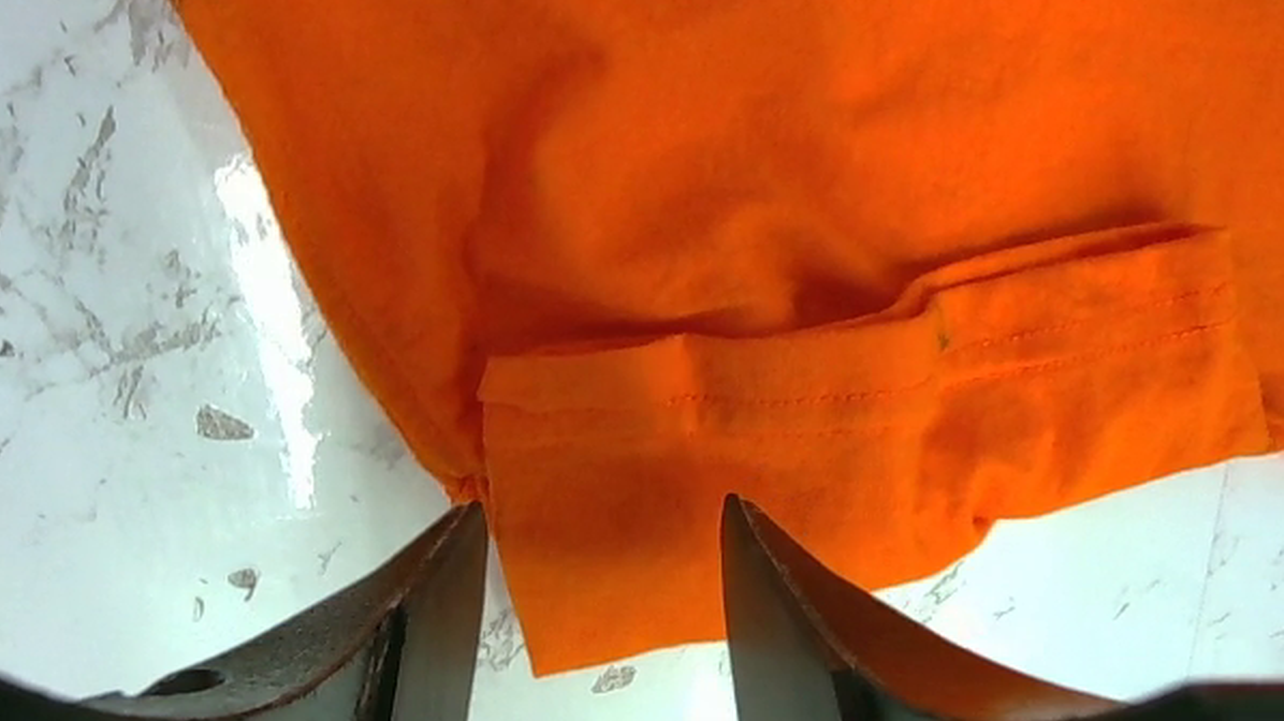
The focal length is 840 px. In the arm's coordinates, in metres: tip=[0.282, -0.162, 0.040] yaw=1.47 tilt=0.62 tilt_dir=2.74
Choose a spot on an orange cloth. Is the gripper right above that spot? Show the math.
Orange cloth: at (862, 217)
Where the gripper would land: (589, 504)
Offset right in the picture ≈ 0.058 m
Offset up in the picture ≈ 0.051 m
Picture right, in the arm's axes = (cos(yaw), sin(yaw)) = (cos(1.47), sin(1.47)) = (0.101, 0.995)
Picture up, in the arm's axes = (-sin(yaw), cos(yaw)) = (-0.995, 0.101)
Move = offset right × picture right + offset up × picture up = 0.058 × (0.101, 0.995) + 0.051 × (-0.995, 0.101) = (-0.045, 0.063) m
Target = tip + move = (0.282, -0.162) + (-0.045, 0.063) = (0.237, -0.099) m
Length of the move = √((-0.045)² + 0.063²) = 0.077 m
Lined up (within 0.02 m)? 0.077 ≥ 0.02, so no
